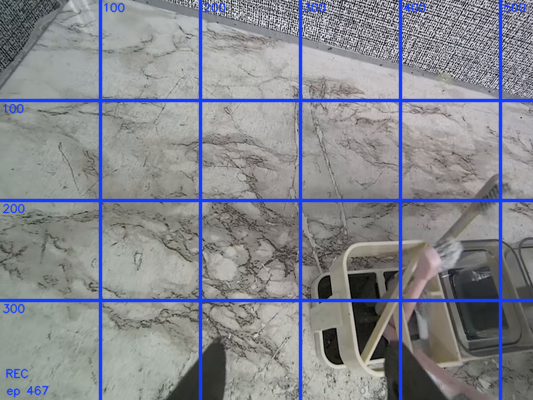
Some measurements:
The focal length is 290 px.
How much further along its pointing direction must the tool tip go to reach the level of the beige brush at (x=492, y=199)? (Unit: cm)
7.1 cm.

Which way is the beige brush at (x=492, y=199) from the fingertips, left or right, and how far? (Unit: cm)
9.9 cm right.

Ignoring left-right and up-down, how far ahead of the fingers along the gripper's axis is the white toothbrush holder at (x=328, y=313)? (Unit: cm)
9.6 cm.

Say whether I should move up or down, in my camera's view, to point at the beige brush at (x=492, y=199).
Up.

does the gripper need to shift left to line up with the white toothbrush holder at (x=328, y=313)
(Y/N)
N.

